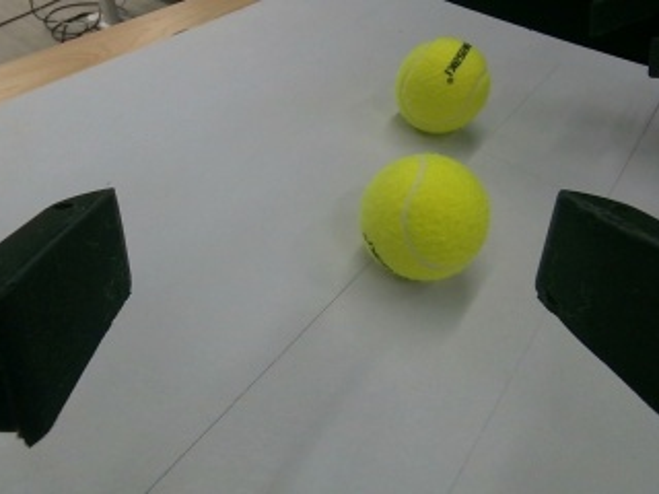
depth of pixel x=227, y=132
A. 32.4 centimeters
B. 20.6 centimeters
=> A
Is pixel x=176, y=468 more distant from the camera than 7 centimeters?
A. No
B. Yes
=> B
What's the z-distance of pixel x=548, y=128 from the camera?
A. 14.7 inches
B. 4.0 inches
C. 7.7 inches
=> A
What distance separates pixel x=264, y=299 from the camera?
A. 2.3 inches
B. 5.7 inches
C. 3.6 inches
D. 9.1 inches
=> D
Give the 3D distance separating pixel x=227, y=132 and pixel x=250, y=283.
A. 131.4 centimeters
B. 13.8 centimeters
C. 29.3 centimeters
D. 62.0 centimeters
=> B
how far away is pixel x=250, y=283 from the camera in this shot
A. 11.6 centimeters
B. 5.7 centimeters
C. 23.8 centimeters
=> C
